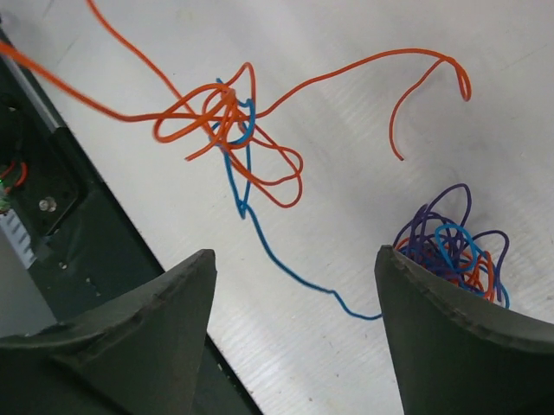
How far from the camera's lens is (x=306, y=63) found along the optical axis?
9.55 inches

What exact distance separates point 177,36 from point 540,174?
0.26 metres

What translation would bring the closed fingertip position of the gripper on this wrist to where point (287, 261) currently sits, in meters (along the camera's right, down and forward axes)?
(0.000, 0.019, 0.112)

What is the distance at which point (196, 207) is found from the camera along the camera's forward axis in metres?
0.29

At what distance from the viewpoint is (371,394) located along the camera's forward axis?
24.5 cm

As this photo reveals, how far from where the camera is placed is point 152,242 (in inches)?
12.12

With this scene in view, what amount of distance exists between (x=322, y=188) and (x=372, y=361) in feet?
0.39

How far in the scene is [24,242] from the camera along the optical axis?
0.37 m

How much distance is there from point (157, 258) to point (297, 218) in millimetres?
128

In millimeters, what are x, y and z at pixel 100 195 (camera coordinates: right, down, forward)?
(-150, -10, 326)

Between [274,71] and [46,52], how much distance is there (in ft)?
0.72

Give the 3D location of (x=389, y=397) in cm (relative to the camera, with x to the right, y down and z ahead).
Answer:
(7.4, 12.5, 24.0)

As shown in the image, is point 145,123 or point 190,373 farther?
point 145,123

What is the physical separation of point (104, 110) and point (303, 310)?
0.732 feet

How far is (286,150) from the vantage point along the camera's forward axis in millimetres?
254

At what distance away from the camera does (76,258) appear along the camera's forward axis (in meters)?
0.34

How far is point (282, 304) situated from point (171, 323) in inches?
6.88

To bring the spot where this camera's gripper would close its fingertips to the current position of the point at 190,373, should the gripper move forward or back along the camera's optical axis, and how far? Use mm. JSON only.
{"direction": "back", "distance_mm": 35}

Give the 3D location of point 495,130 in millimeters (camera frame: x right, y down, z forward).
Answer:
(123, -43, 202)

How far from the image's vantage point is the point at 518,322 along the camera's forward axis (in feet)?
0.24

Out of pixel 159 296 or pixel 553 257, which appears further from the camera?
pixel 553 257

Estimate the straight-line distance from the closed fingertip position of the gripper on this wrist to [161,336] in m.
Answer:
0.07

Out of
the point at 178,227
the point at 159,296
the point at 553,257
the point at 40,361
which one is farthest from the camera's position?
the point at 178,227

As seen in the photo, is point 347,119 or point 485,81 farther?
point 347,119

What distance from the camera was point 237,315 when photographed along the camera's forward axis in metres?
0.28

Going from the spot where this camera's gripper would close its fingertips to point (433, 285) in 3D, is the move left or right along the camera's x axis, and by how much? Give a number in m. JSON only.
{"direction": "right", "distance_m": 0.035}

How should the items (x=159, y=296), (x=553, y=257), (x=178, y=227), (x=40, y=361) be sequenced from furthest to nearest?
(x=178, y=227)
(x=553, y=257)
(x=159, y=296)
(x=40, y=361)
